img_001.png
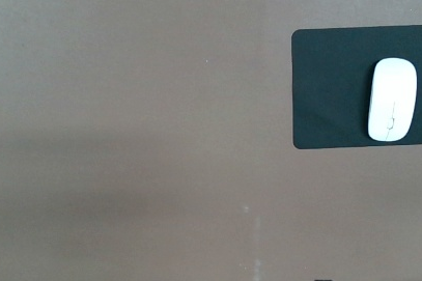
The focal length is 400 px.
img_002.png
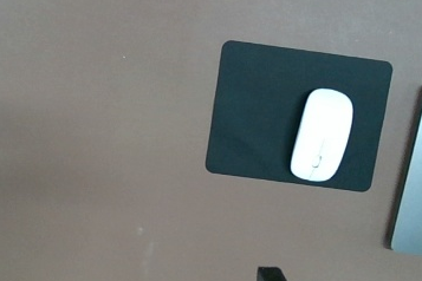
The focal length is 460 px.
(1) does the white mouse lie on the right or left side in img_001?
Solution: right
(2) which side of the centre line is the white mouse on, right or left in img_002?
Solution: right
